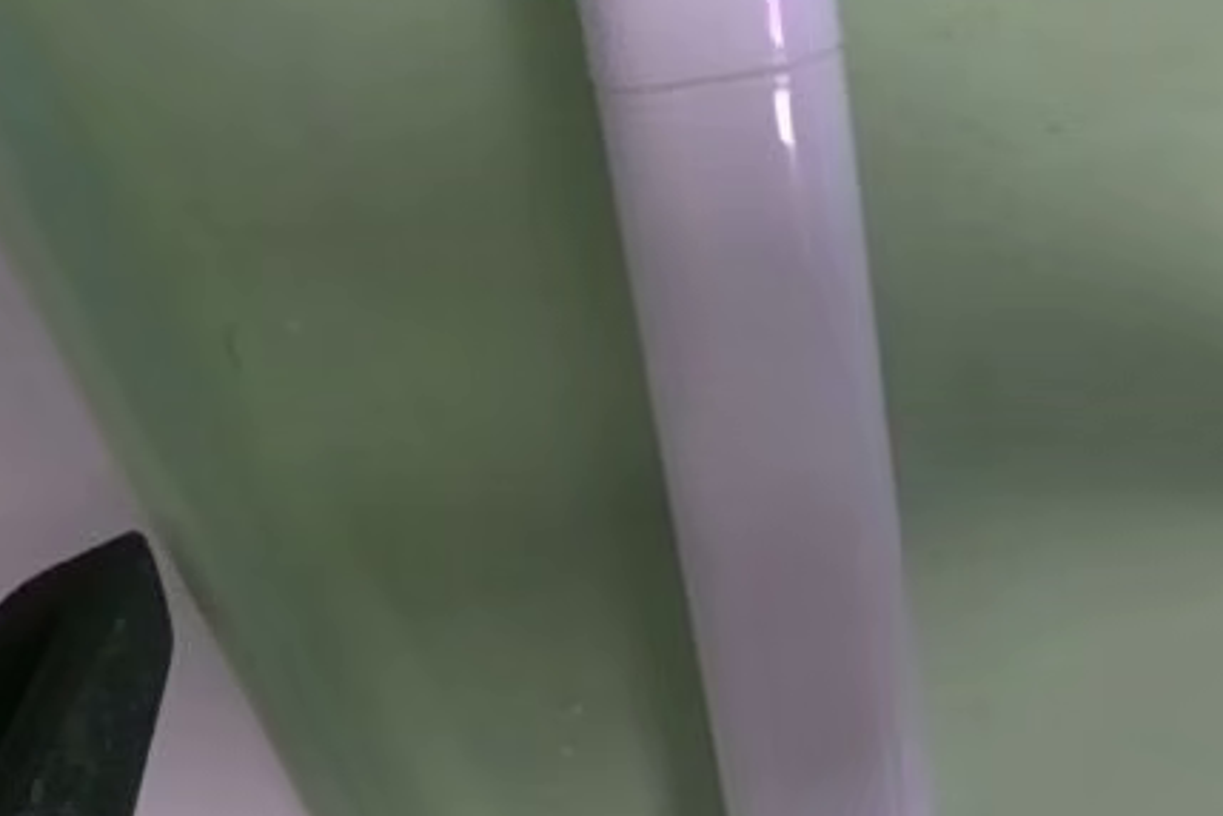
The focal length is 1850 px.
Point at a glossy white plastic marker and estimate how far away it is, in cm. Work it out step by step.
Location: (762, 118)
Opposite edges: (670, 502), (890, 468)
Size in the image = √((890 - 670)² + (502 - 468)²) = 223 px
Physical size ≈ 1.5 cm
Depth = focal length × physical size / size in the image = 1850 × 1.5 / 223 = 12.4 cm
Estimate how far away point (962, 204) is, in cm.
13.1
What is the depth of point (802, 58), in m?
0.113
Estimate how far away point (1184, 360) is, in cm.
13.7
